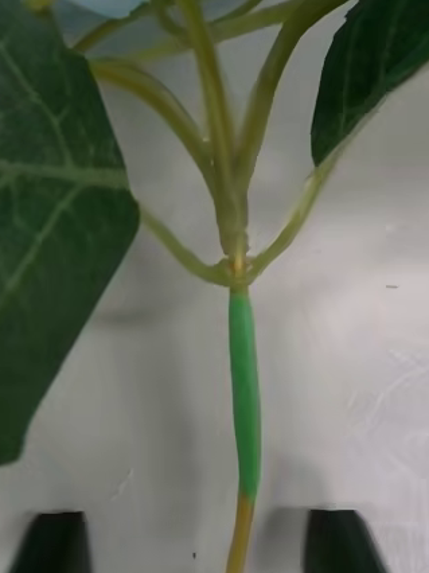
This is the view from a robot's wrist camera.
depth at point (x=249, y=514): 100 millimetres.
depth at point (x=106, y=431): 97 millimetres.
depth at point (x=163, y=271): 94 millimetres.
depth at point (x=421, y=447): 101 millimetres.
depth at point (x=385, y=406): 100 millimetres.
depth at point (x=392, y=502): 102 millimetres.
